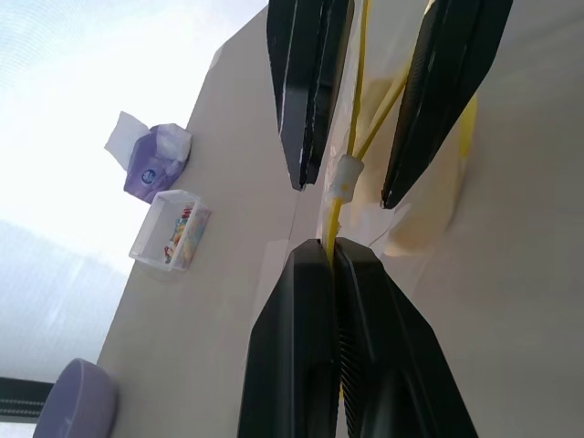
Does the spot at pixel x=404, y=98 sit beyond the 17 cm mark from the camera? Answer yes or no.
no
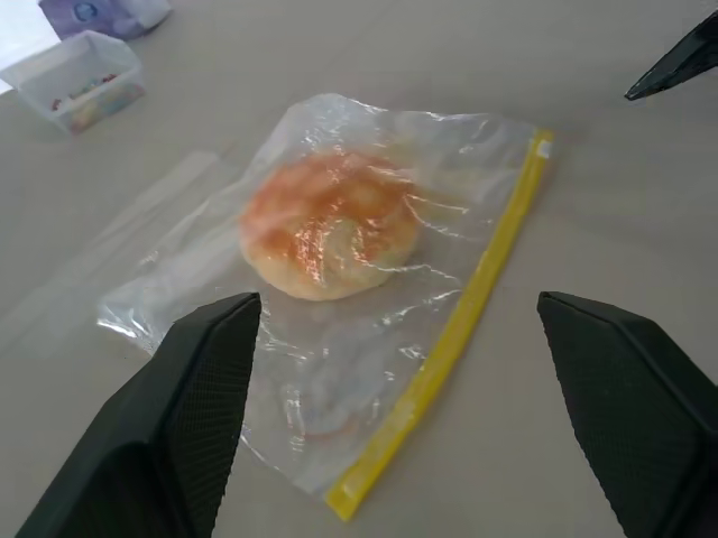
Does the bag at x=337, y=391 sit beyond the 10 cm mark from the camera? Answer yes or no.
yes
